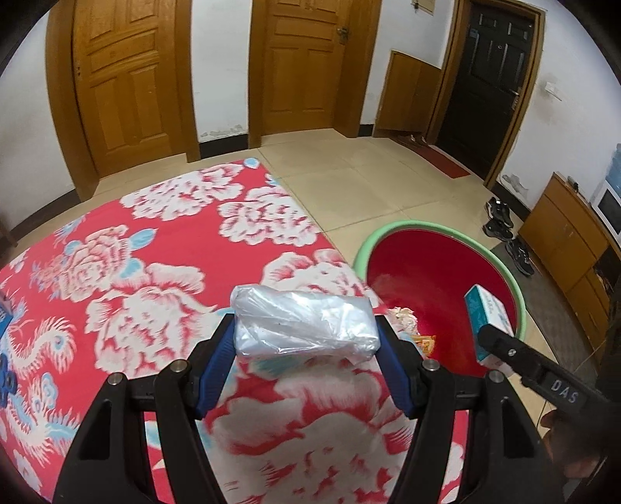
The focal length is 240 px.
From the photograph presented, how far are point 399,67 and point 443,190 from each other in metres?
1.161

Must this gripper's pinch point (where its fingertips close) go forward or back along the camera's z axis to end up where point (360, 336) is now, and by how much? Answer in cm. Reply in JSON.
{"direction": "back", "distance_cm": 2.9}

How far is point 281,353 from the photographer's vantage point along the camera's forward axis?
102 millimetres

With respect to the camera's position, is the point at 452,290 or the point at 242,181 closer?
the point at 242,181

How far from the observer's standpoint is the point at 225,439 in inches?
4.44

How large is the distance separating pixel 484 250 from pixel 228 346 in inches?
14.03

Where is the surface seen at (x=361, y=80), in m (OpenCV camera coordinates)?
(0.433, -1.411, 1.496)

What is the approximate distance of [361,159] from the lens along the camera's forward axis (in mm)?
1606

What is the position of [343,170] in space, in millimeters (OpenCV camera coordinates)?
(232, -561, 1468)

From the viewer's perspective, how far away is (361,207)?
121.4cm

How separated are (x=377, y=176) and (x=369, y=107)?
0.826 m

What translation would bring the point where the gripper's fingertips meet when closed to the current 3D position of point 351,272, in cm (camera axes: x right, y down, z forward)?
(4.0, -2.0, 8.2)

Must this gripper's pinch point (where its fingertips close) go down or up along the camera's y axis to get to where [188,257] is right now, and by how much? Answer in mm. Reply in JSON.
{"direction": "up", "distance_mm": 34}

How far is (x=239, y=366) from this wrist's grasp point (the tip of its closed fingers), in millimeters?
66

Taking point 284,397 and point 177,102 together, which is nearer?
point 284,397

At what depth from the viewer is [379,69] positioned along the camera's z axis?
1.458 meters

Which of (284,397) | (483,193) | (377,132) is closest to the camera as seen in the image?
(284,397)

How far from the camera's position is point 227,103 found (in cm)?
125.0

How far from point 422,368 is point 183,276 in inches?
7.74

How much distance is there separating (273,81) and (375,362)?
191.7cm

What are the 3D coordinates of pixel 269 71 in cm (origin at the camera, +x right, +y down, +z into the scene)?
(-28.4, -136.1, 135.2)

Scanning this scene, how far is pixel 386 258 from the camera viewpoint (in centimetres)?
32.6

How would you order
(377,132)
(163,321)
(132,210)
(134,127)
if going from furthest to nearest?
1. (377,132)
2. (134,127)
3. (132,210)
4. (163,321)

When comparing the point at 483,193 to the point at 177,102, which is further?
the point at 483,193

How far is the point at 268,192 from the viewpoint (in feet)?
0.932

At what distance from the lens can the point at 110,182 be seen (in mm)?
1243

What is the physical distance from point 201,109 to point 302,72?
0.864 meters
